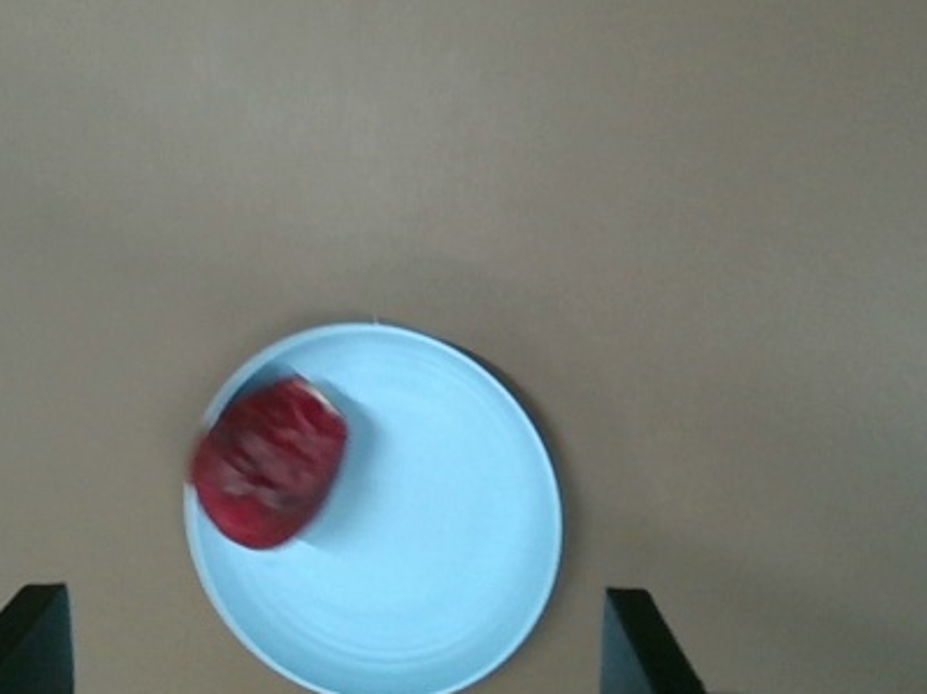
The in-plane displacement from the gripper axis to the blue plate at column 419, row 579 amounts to 0.9 in right and 4.5 in down.
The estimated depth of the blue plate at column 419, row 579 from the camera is 18.9 in.
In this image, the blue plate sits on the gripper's right.
